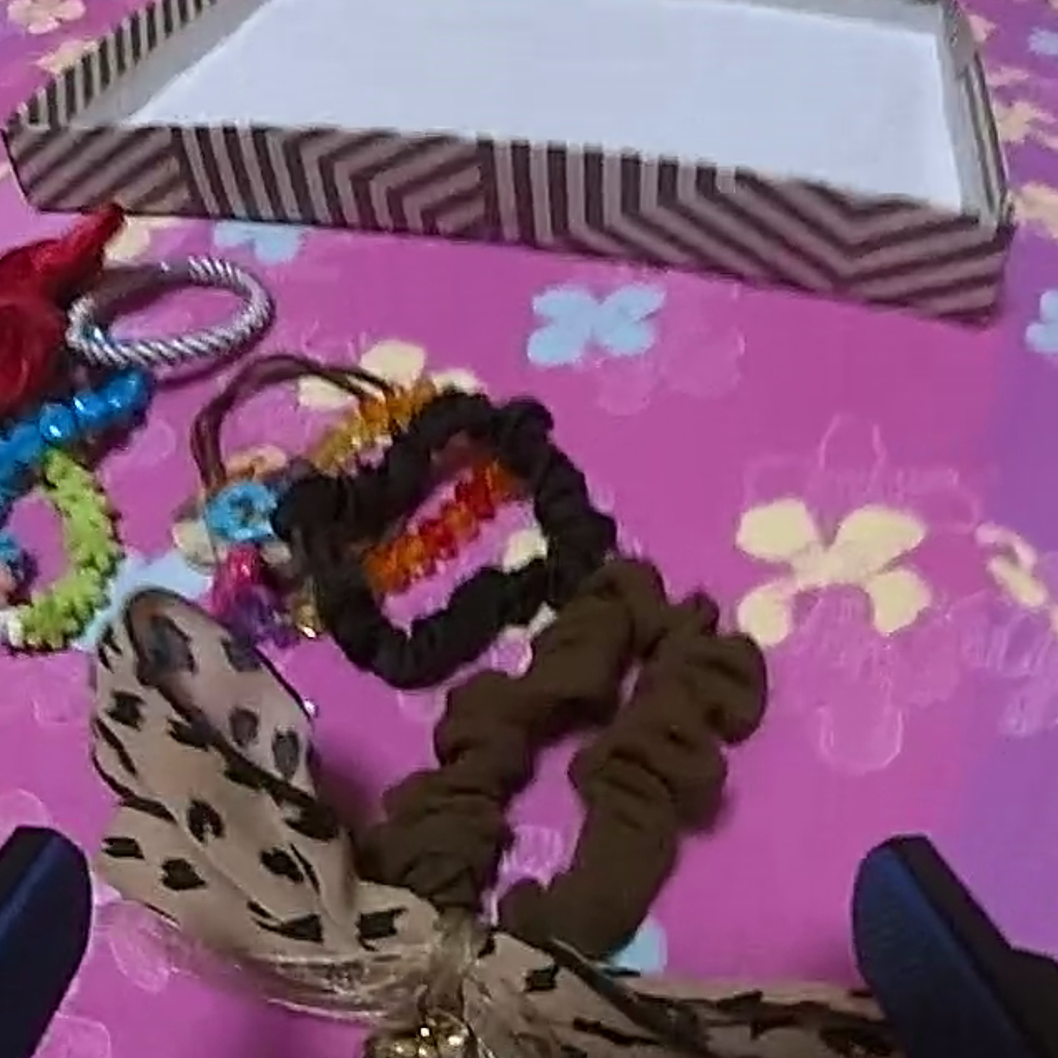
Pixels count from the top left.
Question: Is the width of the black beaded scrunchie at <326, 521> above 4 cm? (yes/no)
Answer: yes

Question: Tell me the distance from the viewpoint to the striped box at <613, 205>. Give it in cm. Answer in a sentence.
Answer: The striped box at <613, 205> sits 26.6 cm from the camera.

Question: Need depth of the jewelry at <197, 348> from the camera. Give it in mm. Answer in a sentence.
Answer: From the lens, the jewelry at <197, 348> is about 261 mm away.

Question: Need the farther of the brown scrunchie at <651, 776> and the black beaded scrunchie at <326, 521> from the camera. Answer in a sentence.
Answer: Of the pair the brown scrunchie at <651, 776> and the black beaded scrunchie at <326, 521>, the one farther out is the black beaded scrunchie.

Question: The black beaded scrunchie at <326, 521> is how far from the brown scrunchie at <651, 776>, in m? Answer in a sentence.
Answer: The brown scrunchie at <651, 776> and the black beaded scrunchie at <326, 521> are 0.087 m apart.

